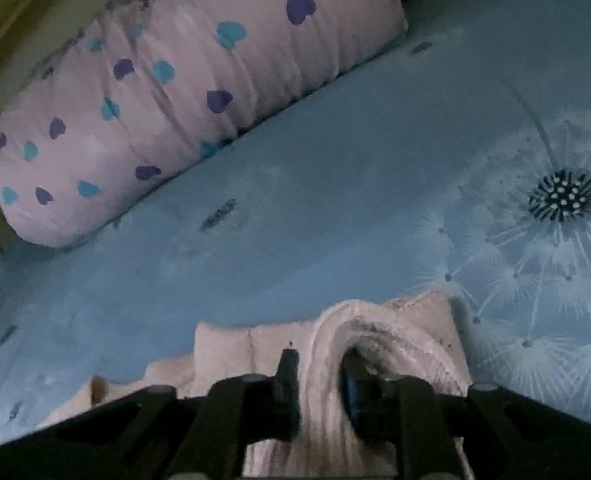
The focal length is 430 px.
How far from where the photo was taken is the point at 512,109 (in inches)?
11.55

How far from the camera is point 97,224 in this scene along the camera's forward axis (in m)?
0.807

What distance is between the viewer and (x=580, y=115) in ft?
0.775

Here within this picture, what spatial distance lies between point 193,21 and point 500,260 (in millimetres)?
563

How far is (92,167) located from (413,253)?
641 millimetres

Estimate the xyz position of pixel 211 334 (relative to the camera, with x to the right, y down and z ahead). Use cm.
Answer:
(-5.4, 6.0, 26.8)

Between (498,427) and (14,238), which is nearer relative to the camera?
(498,427)

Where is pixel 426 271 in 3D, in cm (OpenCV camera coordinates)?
(7.1, 1.7, 22.5)

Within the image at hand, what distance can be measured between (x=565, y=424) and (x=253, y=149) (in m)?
0.589

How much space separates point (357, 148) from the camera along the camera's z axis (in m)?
0.411

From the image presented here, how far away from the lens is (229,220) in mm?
477

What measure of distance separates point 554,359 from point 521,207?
3.94 inches

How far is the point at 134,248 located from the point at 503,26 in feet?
1.916

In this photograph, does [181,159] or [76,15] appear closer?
[181,159]

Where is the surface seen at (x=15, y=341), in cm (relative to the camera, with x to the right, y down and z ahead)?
(-52.4, 18.0, 66.3)

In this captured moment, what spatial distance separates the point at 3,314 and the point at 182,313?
0.881 m

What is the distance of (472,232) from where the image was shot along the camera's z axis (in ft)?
0.743

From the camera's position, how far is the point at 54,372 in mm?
447

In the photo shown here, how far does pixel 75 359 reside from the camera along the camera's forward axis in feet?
1.446

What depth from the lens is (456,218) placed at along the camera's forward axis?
9.52 inches

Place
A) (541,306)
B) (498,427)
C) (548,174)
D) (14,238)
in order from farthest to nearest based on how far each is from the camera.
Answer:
(14,238)
(548,174)
(541,306)
(498,427)

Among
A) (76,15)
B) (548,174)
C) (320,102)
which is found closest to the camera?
(548,174)

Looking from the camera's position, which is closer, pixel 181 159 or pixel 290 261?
pixel 290 261
